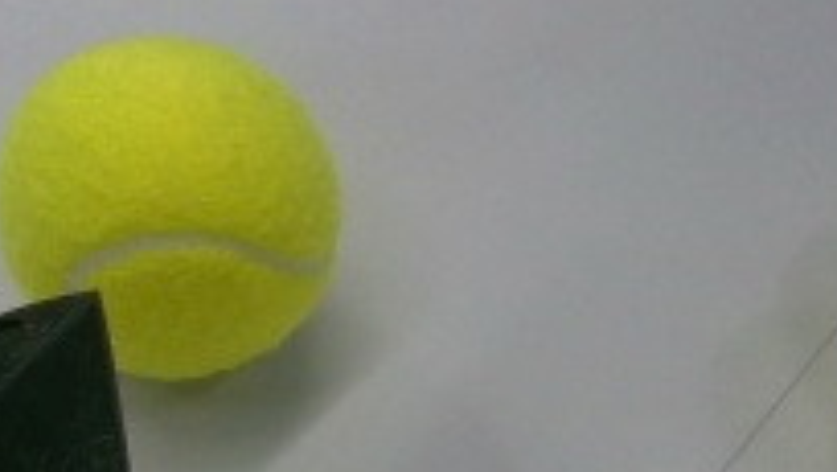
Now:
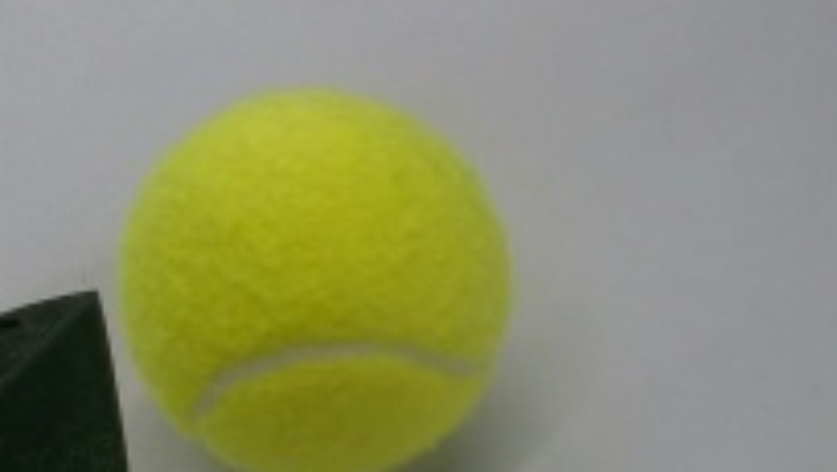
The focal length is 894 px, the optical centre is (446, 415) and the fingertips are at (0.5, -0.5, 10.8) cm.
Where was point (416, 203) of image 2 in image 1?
[241, 121]
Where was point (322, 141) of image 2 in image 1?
[158, 69]
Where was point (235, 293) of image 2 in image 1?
[84, 192]
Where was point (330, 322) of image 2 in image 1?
[164, 215]
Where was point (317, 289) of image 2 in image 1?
[152, 187]
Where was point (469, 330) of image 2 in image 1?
[293, 231]
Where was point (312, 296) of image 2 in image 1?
[148, 193]
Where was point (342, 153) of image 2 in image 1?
[176, 79]
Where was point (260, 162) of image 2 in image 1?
[105, 86]
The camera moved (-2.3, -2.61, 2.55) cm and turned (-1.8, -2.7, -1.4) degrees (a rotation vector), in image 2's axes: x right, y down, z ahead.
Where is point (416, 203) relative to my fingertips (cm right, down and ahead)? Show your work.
In image 1: (241, 121)
Lens distortion: small
Corrected for the turn = (241, 121) rotated by (1.8, 2.7, 1.4) degrees = (290, 88)
Parallax in x = 290 − 416 = -126 px
Pixels from centre = 290 − 446 = -156 px
Depth = (focal length × move right − pixels from centre × move ahead) / parallax = (894 × (-2.3) − (-156) × 2.55) / (-126) = (-2056.2 − (-397.8)) / (-126) = -1658.4 / (-126) = 13.2 cm
Right of the camera = (x − centre x) × depth / focal length = (416 − 446) × 13.2 / 894 = -0.4 cm
Down from the camera = (y − centre y) × depth / focal length = (203 − 415) × 13.2 / 894 = -3.1 cm
From the fingertips = (right, down, depth) − fingertips = (-0.4, -3.1, 13.2) − (0.5, -0.5, 10.8) = (-0.9, -2.6, 2.4) cm
Between the fingers? no
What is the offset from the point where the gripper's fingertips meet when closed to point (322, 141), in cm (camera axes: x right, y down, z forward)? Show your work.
In image 1: (158, 69)
Lens distortion: small
Corrected for the turn = (158, 69) rotated by (1.8, 2.7, 1.4) degrees = (209, 35)
Parallax in x = 209 − 322 = -113 px
Pixels from centre = 209 − 446 = -237 px
Depth = (focal length × move right − pixels from centre × move ahead) / parallax = (894 × (-2.3) − (-237) × 2.55) / (-113) = (-2056.2 − (-604.35)) / (-113) = -1451.85 / (-113) = 12.8 cm
Right of the camera = (x − centre x) × depth / focal length = (322 − 446) × 12.8 / 894 = -1.8 cm
Down from the camera = (y − centre y) × depth / focal length = (141 − 415) × 12.8 / 894 = -3.9 cm
From the fingertips = (right, down, depth) − fingertips = (-1.8, -3.9, 12.8) − (0.5, -0.5, 10.8) = (-2.3, -3.4, 2.0) cm
Between the fingers? no
